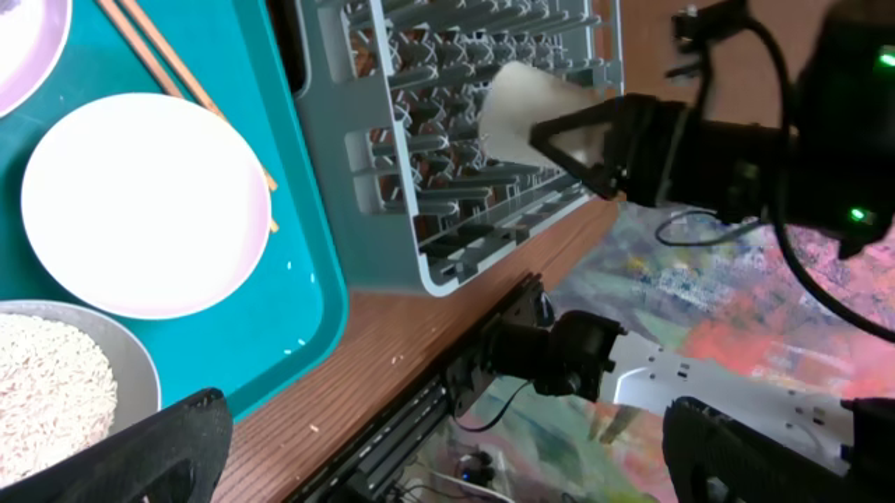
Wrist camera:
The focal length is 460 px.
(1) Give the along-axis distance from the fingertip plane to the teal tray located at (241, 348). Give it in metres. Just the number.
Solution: 0.194
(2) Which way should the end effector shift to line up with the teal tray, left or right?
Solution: left
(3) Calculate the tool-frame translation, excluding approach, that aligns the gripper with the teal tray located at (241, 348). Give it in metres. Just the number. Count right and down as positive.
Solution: (-0.151, 0.136)
